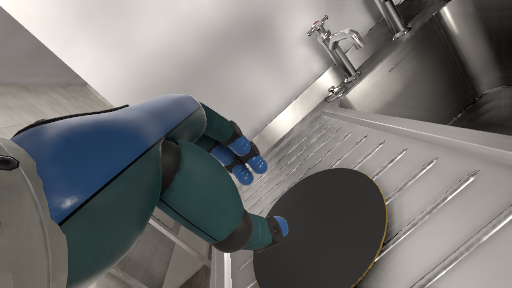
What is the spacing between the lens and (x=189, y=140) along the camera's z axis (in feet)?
0.358

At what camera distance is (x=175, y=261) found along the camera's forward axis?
2.271 metres

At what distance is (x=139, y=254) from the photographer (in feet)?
7.071

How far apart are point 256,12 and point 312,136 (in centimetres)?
37.2

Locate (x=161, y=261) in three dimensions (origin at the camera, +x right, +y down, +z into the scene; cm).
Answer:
(-99.6, 123.8, 230.8)

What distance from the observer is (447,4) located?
0.558 metres

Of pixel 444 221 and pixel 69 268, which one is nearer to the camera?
pixel 69 268

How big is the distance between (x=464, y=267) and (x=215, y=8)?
2.208ft

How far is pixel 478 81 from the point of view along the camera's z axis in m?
0.619

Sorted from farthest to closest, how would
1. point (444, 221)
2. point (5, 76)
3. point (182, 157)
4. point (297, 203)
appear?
point (5, 76)
point (297, 203)
point (444, 221)
point (182, 157)

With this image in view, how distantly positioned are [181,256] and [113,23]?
2283 millimetres

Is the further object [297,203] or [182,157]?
[297,203]

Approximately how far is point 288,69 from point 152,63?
38.0cm

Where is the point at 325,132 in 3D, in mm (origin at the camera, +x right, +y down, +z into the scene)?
(165, -27, 519)

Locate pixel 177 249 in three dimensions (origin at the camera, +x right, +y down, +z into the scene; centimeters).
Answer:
(-88.3, 118.7, 246.5)

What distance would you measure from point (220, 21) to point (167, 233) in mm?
1694

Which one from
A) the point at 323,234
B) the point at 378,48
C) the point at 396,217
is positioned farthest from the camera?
the point at 378,48

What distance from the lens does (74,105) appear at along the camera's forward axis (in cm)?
310.3

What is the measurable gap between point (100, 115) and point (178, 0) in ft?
2.065

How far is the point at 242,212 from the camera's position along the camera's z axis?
0.332ft

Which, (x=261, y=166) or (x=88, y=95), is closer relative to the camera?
(x=261, y=166)

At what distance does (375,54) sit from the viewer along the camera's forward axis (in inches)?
25.29

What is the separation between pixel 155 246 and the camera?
239.3 centimetres
